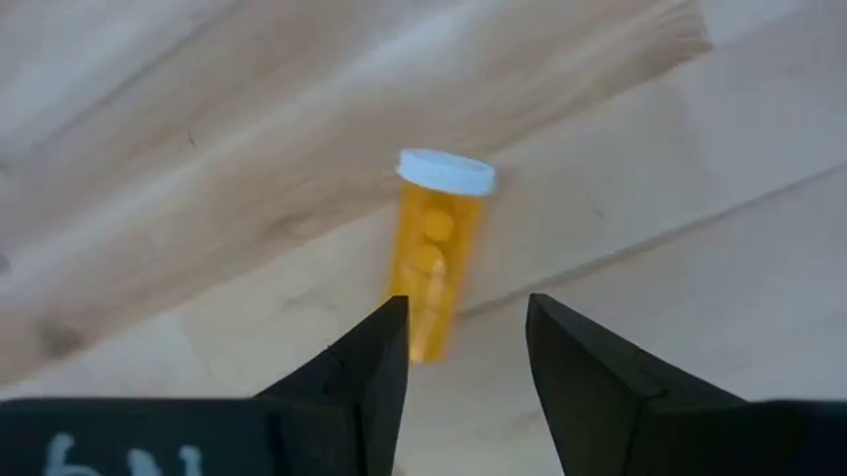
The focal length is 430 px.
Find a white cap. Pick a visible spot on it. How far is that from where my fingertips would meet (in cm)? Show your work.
Where the fingertips would meet: at (471, 313), depth ≈ 10.9 cm
White cap: at (446, 172), depth ≈ 13.0 cm
Ahead = object depth - fingertip depth = 13.0 - 10.9 = 2.1 cm
Right of the fingertips ≈ -0.5 cm
Down from the fingertips ≈ -3.9 cm
Distance = √(ahead² + right² + down²) = √(2.1² + (-0.5)² + (-3.9)²) = 4.5 cm
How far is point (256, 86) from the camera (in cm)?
14.2
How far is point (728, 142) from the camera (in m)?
0.124
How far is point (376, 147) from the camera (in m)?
0.141
